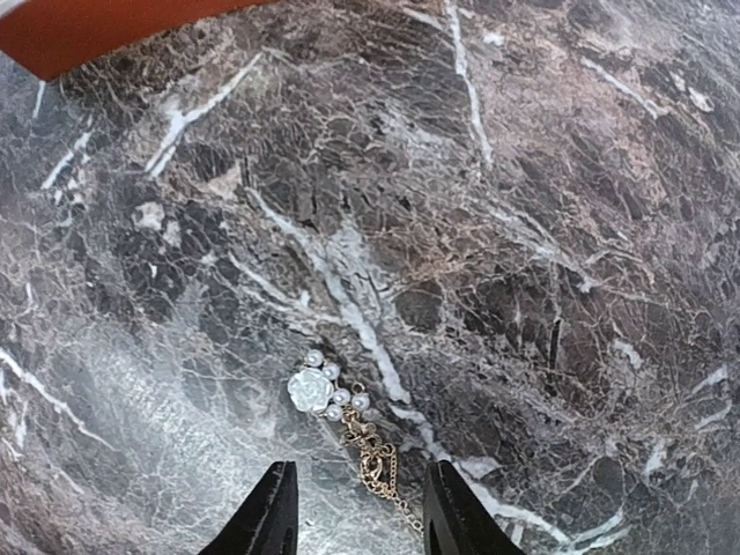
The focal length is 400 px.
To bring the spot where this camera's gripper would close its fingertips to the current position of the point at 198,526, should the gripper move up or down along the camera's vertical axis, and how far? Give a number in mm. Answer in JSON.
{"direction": "down", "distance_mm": 46}

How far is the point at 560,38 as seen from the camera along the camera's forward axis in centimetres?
13.8

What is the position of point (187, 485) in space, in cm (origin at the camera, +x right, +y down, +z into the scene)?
(-6.6, 8.0, 12.9)

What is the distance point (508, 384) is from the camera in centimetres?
12.4

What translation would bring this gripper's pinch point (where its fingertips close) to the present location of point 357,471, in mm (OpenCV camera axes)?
(-1, 14, 31)

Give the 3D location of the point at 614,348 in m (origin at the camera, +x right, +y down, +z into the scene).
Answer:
(0.092, 0.025, 0.121)

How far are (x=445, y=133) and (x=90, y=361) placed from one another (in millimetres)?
170

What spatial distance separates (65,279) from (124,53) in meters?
0.119

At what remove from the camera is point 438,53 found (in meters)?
0.141

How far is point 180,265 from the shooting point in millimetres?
140

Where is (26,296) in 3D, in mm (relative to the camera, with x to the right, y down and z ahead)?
(-164, 9, 147)

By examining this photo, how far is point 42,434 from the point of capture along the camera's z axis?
138 mm

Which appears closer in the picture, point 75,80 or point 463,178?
point 463,178

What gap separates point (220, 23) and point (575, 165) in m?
0.169

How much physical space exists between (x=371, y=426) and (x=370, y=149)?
9.7cm

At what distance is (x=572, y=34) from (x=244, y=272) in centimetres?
17.4

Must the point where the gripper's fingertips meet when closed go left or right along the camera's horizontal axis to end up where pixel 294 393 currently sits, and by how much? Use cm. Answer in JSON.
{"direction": "left", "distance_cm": 2.2}

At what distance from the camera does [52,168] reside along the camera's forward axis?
0.506 feet

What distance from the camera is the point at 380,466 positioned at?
0.408 ft

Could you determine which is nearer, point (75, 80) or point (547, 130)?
point (547, 130)

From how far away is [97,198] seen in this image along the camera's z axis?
0.148 m

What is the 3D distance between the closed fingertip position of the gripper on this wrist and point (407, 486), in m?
0.038

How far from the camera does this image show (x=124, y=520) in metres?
0.129

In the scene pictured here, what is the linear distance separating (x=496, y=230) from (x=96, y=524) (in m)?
0.212
